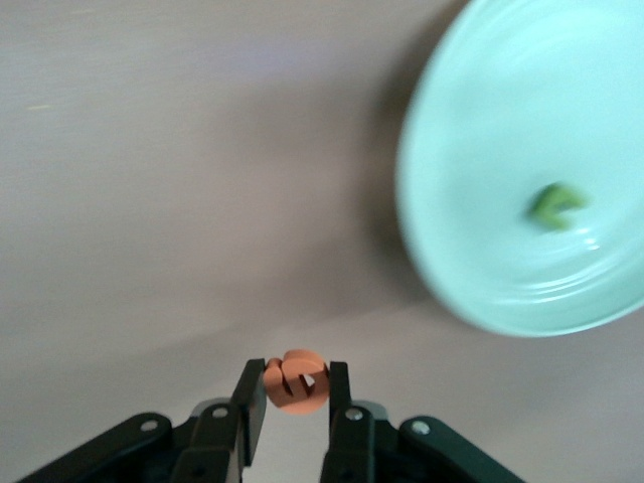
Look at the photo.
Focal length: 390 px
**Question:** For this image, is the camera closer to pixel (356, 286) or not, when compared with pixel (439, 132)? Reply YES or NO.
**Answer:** NO.

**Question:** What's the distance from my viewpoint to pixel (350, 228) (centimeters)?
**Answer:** Approx. 20.9 cm.

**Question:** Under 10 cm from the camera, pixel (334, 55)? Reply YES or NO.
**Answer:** NO.

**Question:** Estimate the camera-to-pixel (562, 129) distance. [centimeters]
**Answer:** Approx. 20.2 cm.

